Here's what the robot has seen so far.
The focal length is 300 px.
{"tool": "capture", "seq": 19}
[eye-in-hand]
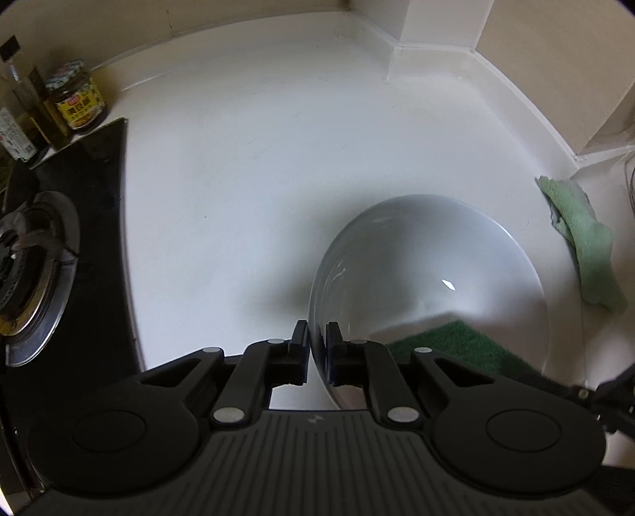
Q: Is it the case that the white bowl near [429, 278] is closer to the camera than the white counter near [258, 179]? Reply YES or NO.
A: YES
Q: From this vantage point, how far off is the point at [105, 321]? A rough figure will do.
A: 20 centimetres
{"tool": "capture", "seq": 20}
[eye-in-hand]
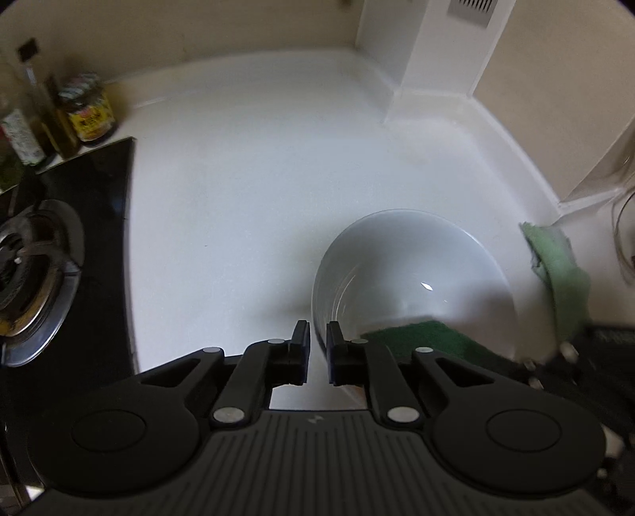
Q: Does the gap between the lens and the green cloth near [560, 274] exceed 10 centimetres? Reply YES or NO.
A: YES
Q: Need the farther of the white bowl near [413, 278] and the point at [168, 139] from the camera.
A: the point at [168, 139]
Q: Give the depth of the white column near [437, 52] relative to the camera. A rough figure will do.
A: 31 centimetres
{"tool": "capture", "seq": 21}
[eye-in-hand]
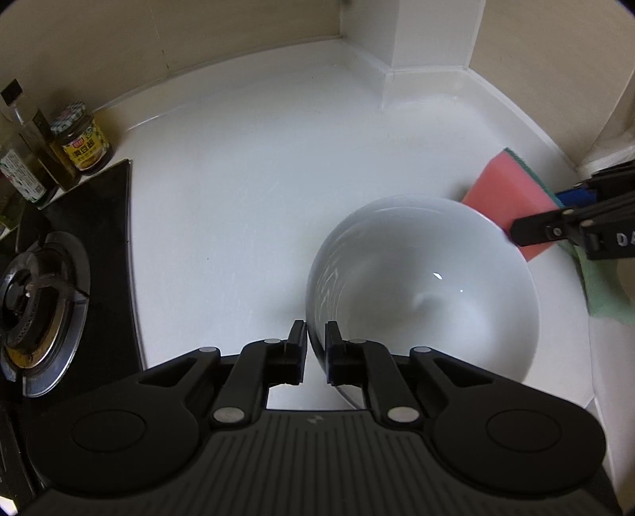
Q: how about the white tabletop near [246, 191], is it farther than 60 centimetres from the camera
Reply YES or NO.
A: NO
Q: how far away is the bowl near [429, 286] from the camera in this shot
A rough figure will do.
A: 21 centimetres
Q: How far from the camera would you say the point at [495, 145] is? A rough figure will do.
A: 35 centimetres
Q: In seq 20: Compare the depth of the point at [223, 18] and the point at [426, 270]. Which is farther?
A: the point at [223, 18]
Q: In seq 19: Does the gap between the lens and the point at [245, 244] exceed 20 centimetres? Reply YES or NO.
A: YES
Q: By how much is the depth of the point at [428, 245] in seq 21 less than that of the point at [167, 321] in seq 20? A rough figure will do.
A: 3 centimetres
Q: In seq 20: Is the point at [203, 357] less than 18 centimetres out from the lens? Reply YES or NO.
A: YES
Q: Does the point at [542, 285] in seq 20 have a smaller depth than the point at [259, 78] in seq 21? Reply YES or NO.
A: YES
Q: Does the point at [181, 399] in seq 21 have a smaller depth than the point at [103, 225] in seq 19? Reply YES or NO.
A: YES
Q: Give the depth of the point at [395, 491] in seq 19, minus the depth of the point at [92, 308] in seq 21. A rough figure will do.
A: -20 centimetres
